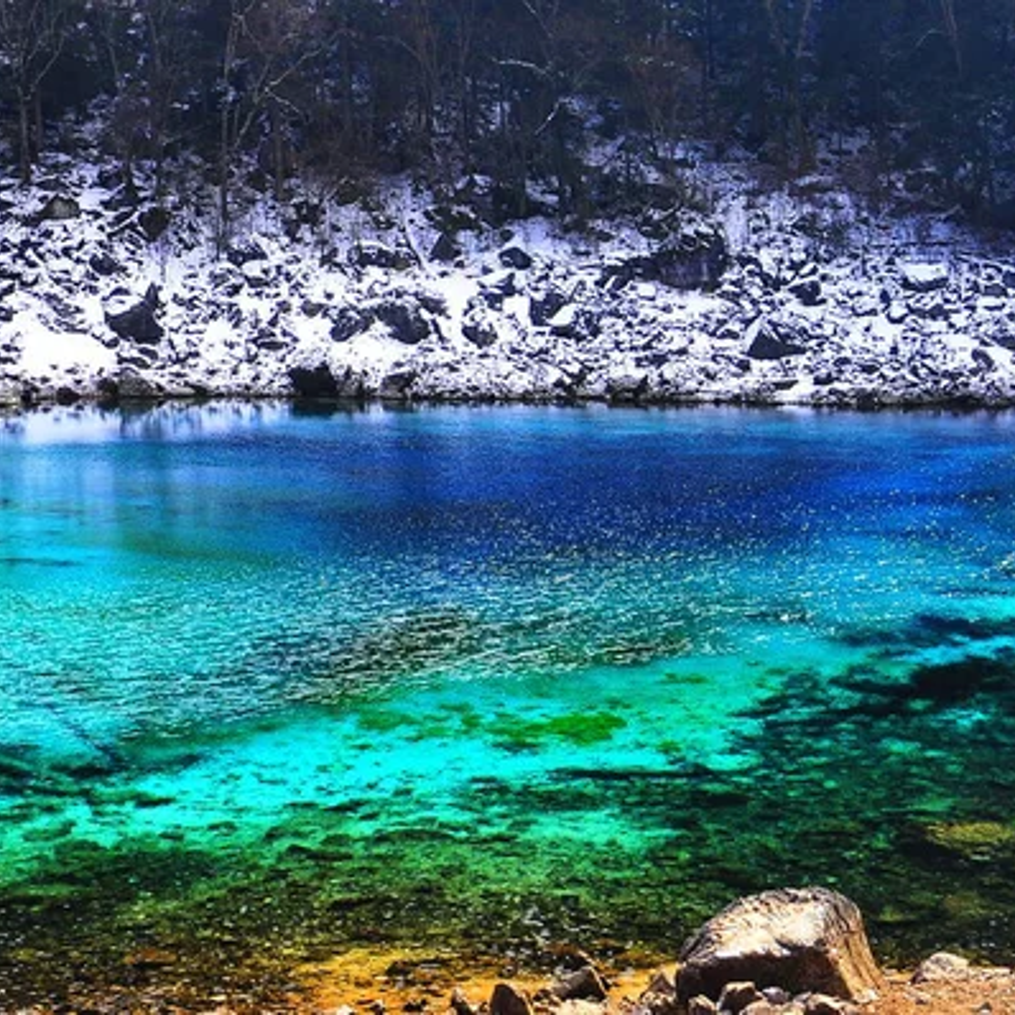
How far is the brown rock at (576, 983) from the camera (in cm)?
1049.2
